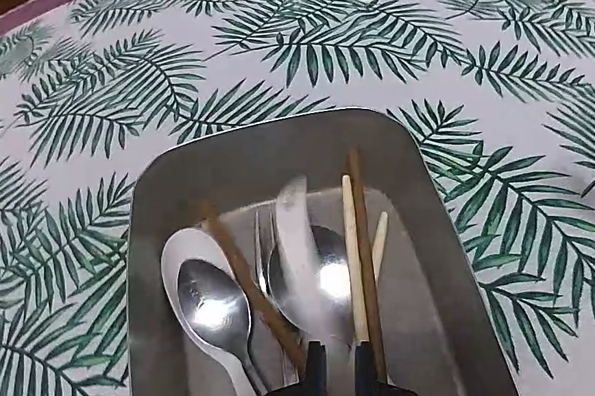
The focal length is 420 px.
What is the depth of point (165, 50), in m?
0.321
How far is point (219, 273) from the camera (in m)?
0.182
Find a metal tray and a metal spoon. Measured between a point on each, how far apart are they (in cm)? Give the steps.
Metal tray: pixel (443, 351), depth ≈ 17.9 cm
Metal spoon: pixel (214, 305), depth ≈ 17.6 cm
Gap in the image plane ≈ 10.2 cm
Depth gap = 17.9 - 17.6 = 0.3 cm
Straight-line distance = sqrt(gap in the image plane^2 + depth gap^2) = sqrt(10.2^2 + 0.3^2) = 10.2 cm
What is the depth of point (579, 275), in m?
0.196
